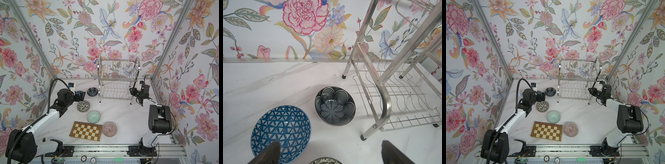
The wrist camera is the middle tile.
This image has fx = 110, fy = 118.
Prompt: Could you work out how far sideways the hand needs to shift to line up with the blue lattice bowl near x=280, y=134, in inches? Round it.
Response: 5 inches left

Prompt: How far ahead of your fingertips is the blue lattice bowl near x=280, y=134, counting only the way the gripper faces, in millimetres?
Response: Roughly 126 millimetres

